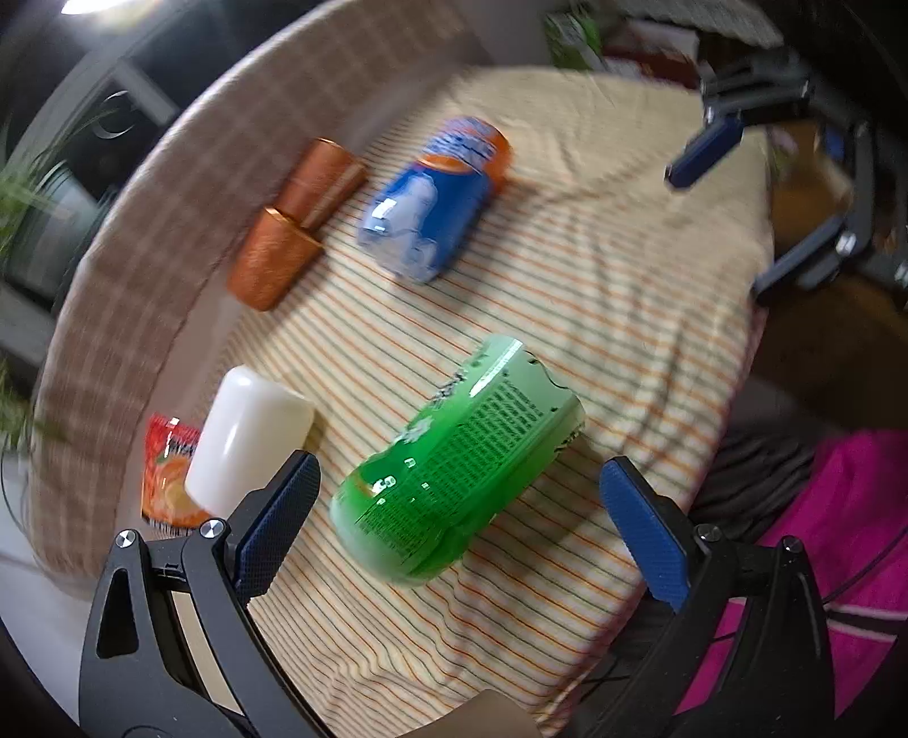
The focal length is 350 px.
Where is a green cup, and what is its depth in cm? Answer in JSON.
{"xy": [461, 465], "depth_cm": 13.5}
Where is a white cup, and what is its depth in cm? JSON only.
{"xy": [244, 437], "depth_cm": 18.3}
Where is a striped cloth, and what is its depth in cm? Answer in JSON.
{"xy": [595, 294], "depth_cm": 20.1}
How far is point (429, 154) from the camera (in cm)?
21.3
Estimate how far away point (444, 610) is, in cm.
16.2
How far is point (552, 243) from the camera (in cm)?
22.5
